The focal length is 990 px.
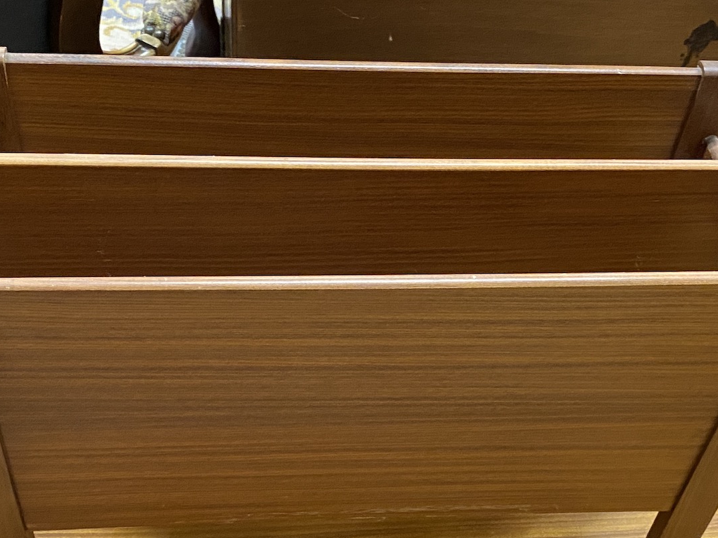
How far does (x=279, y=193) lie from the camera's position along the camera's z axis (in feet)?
1.89

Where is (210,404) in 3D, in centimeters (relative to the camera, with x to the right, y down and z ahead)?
(-8, 8, 56)

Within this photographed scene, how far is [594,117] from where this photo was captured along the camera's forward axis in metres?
0.67

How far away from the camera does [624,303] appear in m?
0.52

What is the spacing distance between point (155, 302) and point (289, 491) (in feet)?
0.63

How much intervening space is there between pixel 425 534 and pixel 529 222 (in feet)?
0.96

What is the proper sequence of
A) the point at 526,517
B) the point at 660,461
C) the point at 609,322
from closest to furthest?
the point at 609,322 < the point at 660,461 < the point at 526,517

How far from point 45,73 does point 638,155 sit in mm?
393

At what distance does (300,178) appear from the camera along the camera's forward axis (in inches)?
22.4

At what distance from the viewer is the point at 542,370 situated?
56cm

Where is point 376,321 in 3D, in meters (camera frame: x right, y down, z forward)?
(0.01, 0.03, 0.52)

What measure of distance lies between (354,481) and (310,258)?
145 mm

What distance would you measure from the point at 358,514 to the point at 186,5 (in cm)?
79

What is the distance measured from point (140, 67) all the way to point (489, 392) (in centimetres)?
29

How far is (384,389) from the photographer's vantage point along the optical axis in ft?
1.83

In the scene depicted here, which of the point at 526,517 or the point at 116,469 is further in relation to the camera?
the point at 526,517

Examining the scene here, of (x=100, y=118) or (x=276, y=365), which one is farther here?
(x=100, y=118)

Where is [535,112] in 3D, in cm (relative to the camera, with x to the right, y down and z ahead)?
(12, -10, 67)

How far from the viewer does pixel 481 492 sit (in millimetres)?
646

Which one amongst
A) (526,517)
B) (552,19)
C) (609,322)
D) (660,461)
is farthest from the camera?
(552,19)

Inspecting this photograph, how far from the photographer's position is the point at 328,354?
1.75 feet

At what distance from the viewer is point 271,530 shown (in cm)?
76
